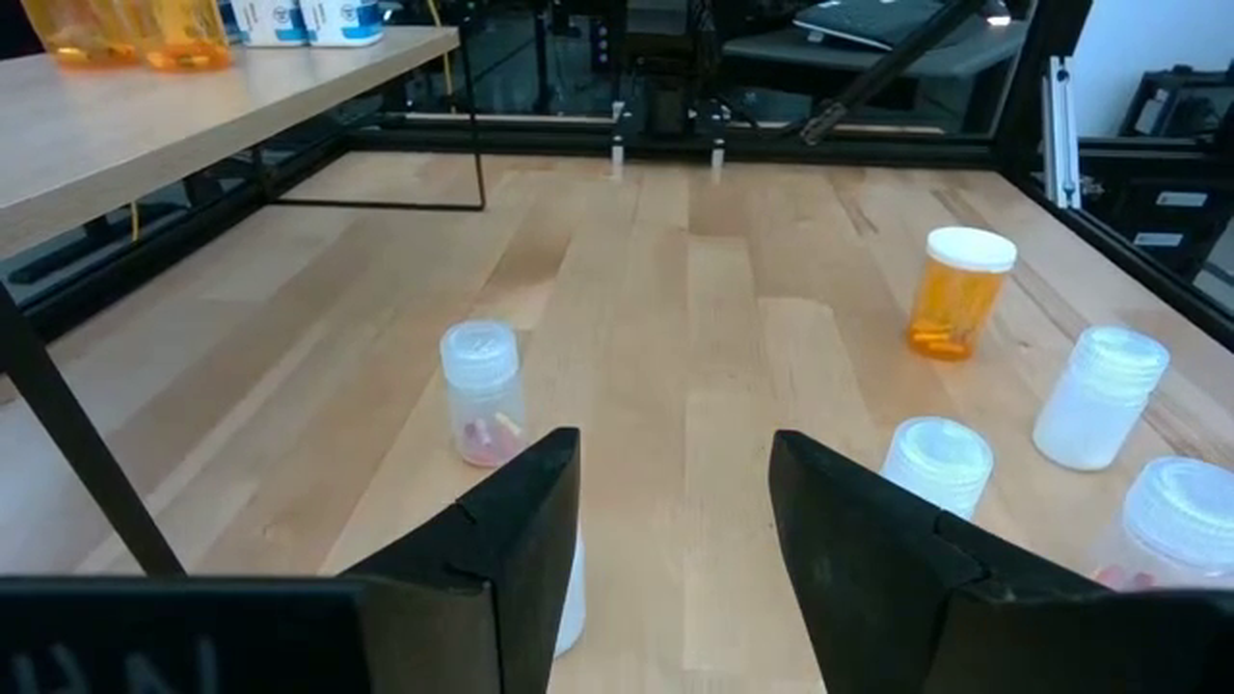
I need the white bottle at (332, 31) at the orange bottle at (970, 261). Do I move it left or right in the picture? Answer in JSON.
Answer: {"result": "right"}
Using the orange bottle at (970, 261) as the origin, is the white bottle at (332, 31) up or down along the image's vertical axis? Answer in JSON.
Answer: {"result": "up"}
